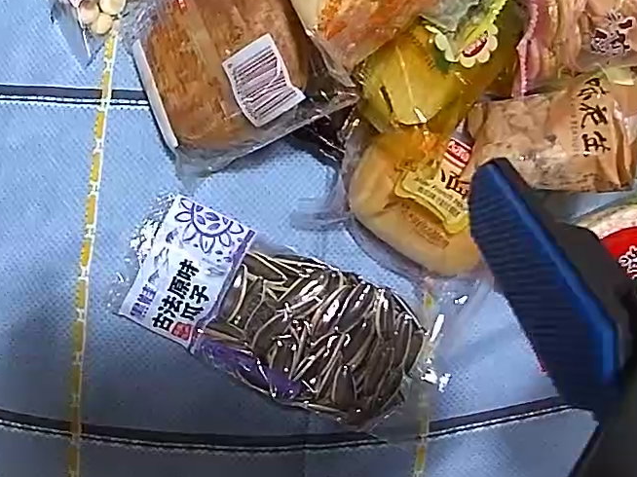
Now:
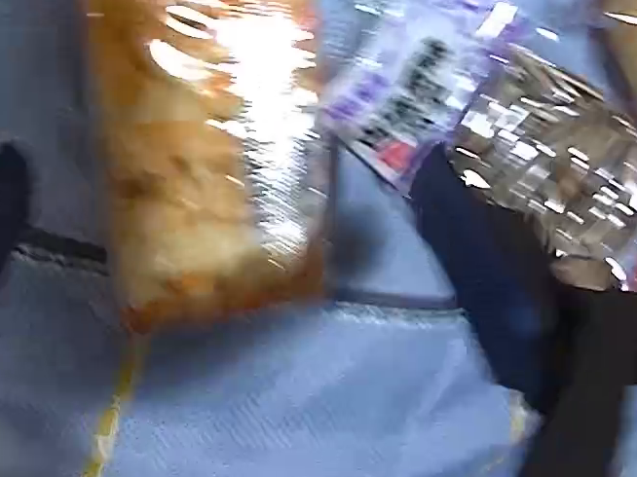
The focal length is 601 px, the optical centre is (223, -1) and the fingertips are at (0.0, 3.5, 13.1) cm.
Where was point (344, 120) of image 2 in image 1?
[139, 316]
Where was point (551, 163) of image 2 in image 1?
[291, 315]
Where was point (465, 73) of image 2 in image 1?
[212, 274]
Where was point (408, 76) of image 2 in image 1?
[175, 284]
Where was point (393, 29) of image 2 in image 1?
[155, 260]
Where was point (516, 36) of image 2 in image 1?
[248, 244]
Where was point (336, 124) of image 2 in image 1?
[137, 319]
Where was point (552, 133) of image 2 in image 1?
[287, 298]
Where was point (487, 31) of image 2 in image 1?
[223, 246]
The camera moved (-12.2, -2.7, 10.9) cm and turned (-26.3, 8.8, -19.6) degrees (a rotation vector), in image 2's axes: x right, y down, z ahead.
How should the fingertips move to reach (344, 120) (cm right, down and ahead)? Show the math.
In image 1: (139, 316)
Lens distortion: too large to triangulate
Depth by eye ≈ 13.8 cm
Right of the camera ≈ 2.9 cm
Down from the camera ≈ 2.9 cm
From the fingertips = (right, down, depth) − fingertips = (2.9, 2.9, 13.8) − (0.0, 3.5, 13.1) = (2.9, -0.6, 0.7) cm
Between the fingers? maybe
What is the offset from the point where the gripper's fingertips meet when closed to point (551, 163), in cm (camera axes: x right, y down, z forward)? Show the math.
In image 1: (291, 315)
Lens distortion: too large to triangulate
Depth by eye ≈ 13.9 cm
Right of the camera ≈ 8.8 cm
Down from the camera ≈ 4.4 cm
From the fingertips = (right, down, depth) − fingertips = (8.8, 4.4, 13.9) − (0.0, 3.5, 13.1) = (8.8, 0.9, 0.8) cm
Between the fingers? no
